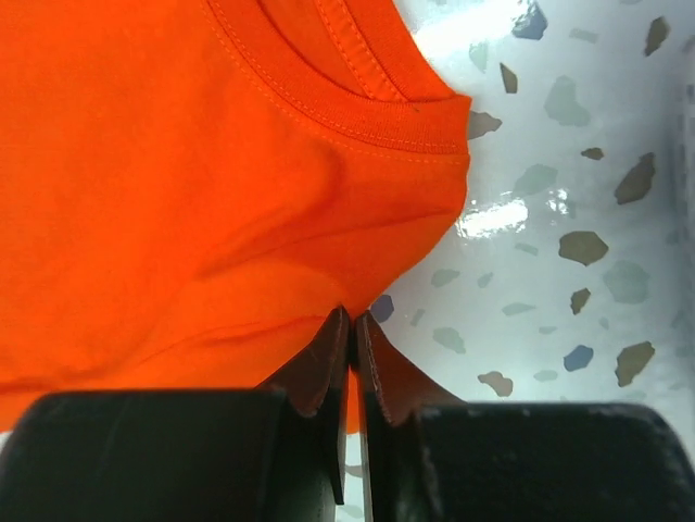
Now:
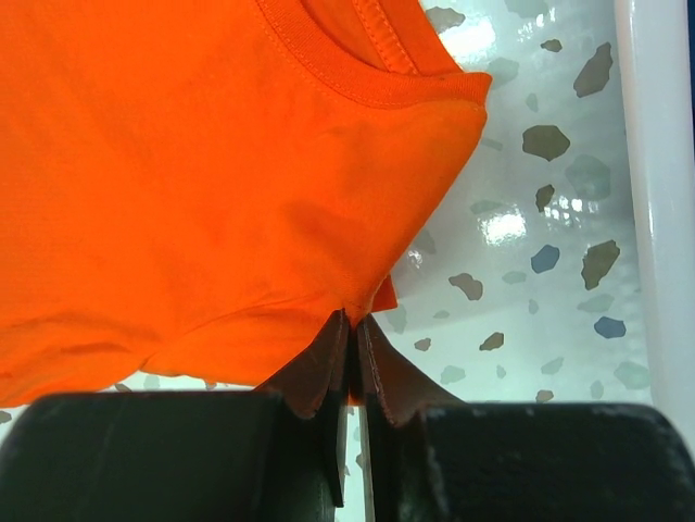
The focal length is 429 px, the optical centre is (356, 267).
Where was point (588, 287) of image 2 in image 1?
[621, 384]
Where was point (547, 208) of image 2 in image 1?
[583, 310]
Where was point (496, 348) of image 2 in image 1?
hidden
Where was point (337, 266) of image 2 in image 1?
hidden
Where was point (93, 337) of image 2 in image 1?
hidden
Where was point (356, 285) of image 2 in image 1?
hidden
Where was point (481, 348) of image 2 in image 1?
hidden
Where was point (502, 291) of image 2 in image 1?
[533, 388]
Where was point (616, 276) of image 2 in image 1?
[650, 374]
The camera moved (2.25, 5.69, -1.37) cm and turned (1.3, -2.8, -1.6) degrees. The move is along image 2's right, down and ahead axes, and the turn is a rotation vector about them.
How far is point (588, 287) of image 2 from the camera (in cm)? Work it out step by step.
Match in image 1: (621, 384)
Lens distortion: small
Corrected for the turn = (621, 384) rotated by (-1.3, 2.8, 1.6) degrees = (649, 406)
Parallax in y = 406 - 287 = 119 px
Pixels from centre = 406 - 267 = 139 px
Depth = (focal length · move down - pixels from centre · move ahead) / parallax = (429 · 5.69 - 139 · (-1.37)) / 119 = (2441.01 - (-190.43)) / 119 = 2631.44 / 119 = 22.1 cm
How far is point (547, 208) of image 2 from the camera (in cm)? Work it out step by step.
Match in image 1: (583, 310)
Lens distortion: small
Corrected for the turn = (583, 310) rotated by (-1.3, 2.8, 1.6) degrees = (610, 328)
Parallax in y = 328 - 208 = 120 px
Pixels from centre = 328 - 267 = 61 px
Depth = (focal length · move down - pixels from centre · move ahead) / parallax = (429 · 5.69 - 61 · (-1.37)) / 120 = (2441.01 - (-83.57)) / 120 = 2524.58 / 120 = 21.0 cm
